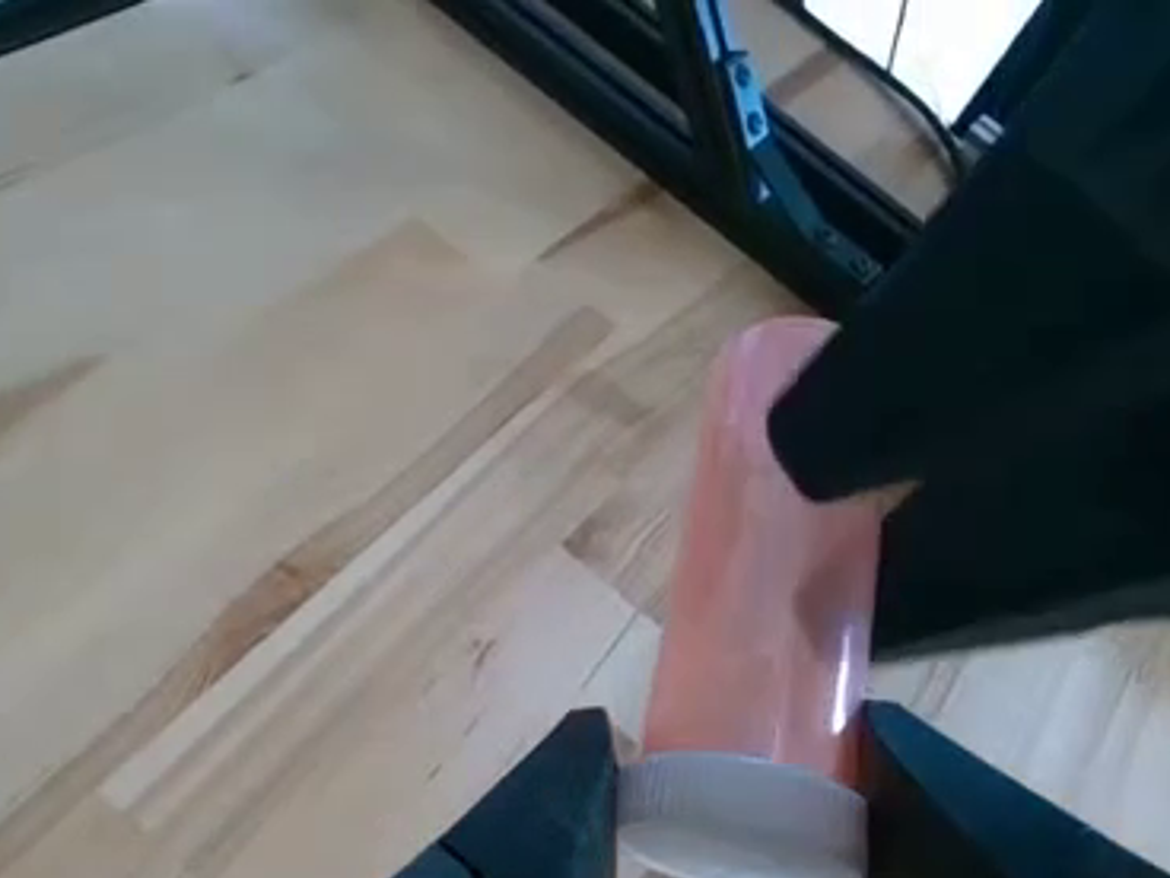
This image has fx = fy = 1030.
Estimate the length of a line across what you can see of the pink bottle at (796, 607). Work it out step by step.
Physical span ≈ 2.1 cm
Endpoints: (671, 602), (868, 611)
Apparent span = √((868 - 671)² + (611 - 602)²) = 197 px
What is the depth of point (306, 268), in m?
0.368
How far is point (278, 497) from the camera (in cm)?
32.4
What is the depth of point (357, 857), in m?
0.283
